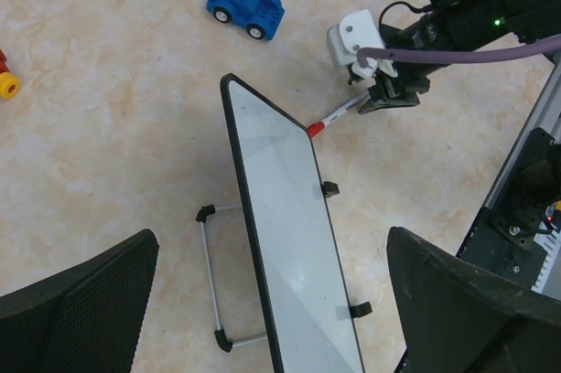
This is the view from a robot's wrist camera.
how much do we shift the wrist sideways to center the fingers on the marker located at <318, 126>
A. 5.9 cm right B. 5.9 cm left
A
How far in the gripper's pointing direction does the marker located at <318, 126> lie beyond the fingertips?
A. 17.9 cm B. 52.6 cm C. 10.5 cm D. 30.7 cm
D
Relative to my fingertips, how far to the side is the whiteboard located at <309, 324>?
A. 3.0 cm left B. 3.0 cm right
B
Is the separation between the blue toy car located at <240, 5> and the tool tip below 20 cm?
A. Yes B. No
B
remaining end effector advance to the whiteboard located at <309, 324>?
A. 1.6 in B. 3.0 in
A
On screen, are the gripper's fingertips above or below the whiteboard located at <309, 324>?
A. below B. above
B
